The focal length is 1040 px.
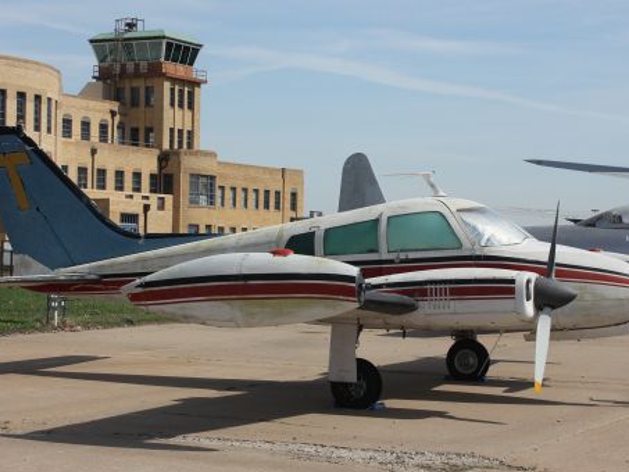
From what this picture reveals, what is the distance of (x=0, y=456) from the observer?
8.52 meters

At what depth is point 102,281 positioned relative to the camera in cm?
1355

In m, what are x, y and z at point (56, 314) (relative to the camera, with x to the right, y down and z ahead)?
(-4.94, 1.50, 20.04)

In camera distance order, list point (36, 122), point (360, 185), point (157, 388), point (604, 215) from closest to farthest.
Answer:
point (157, 388)
point (360, 185)
point (604, 215)
point (36, 122)

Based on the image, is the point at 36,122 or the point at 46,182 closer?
the point at 46,182

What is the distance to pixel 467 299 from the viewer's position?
10.6 metres

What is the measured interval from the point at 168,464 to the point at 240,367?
22.0ft

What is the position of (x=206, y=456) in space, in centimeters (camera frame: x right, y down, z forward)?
(-89, 182, 860)

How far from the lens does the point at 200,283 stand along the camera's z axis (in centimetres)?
1005

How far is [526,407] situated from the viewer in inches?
444

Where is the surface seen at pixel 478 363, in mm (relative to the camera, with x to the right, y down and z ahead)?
(2126, 1649, 13424)

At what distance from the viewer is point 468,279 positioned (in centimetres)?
1063

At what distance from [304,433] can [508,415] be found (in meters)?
2.35

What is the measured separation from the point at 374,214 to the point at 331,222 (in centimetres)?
57

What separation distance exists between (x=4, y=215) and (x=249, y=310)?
6.13 meters

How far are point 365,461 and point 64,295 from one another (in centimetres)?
667

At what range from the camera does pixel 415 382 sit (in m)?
13.4

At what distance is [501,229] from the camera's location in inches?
458

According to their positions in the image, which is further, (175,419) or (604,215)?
(604,215)

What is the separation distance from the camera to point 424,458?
8.43 m

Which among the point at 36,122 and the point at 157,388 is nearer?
the point at 157,388

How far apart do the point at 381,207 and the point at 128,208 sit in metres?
62.3

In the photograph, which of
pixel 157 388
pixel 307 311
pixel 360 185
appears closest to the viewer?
pixel 307 311
